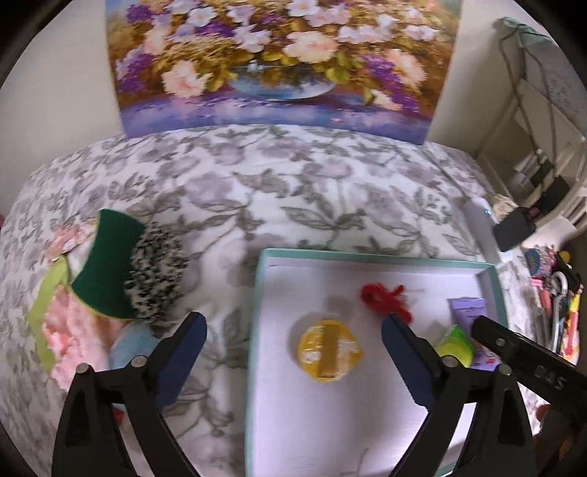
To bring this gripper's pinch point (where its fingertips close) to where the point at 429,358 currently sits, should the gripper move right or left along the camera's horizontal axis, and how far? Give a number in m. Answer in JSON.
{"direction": "right", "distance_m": 0.053}

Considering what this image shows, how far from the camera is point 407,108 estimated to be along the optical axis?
0.299 m

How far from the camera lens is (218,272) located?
210 millimetres

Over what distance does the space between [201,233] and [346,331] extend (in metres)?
0.175

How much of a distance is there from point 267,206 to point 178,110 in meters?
0.260

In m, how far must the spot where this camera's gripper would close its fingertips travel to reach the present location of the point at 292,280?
0.080

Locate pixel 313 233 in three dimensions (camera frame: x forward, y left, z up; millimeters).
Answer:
(239, -23, 20)

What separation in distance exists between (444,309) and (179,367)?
25.2 cm

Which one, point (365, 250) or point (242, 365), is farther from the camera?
point (365, 250)

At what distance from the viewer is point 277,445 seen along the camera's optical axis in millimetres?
138

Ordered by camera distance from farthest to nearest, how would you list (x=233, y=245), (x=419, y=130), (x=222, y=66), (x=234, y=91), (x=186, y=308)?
(x=419, y=130) > (x=234, y=91) > (x=222, y=66) > (x=233, y=245) > (x=186, y=308)

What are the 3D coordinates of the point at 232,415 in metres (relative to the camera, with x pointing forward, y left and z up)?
(0.149, 0.051, -0.138)

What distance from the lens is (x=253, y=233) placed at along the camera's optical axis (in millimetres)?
233

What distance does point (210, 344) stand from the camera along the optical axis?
0.178 m

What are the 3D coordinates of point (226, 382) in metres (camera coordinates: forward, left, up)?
(0.163, 0.057, -0.111)

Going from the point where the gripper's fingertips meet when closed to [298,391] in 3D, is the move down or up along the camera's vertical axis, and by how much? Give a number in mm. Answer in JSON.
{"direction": "down", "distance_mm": 82}

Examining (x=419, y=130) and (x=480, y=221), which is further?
(x=419, y=130)

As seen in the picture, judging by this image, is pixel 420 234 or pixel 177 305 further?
pixel 420 234

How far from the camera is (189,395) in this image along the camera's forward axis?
0.153 m

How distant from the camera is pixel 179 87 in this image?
26.2 centimetres

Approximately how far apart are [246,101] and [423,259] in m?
0.341

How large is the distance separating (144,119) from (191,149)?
5.69 inches

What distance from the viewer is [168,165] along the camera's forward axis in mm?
278

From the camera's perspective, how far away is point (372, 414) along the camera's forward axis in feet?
0.505

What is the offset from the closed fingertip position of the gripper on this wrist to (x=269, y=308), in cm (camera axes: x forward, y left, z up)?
(6.6, 2.1, -1.5)

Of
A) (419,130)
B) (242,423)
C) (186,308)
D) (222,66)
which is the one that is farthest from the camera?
(419,130)

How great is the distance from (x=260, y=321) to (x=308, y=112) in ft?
1.065
